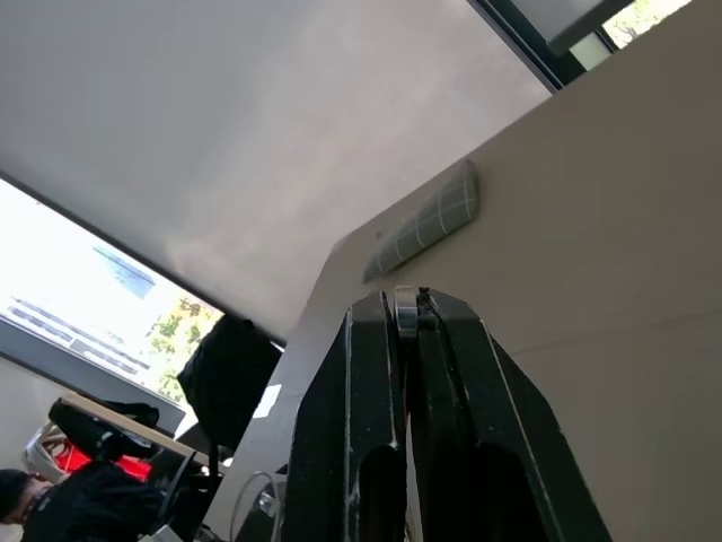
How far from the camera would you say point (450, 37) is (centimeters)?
The camera is 78.8 cm from point (450, 37).
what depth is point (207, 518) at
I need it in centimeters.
Maybe 72.0 cm.
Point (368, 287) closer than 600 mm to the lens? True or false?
False
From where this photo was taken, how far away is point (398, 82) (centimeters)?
87.1 cm or so.
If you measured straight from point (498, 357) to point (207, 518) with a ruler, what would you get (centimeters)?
roughly 80.2 cm
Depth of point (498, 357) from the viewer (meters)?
0.070 m, roughly.
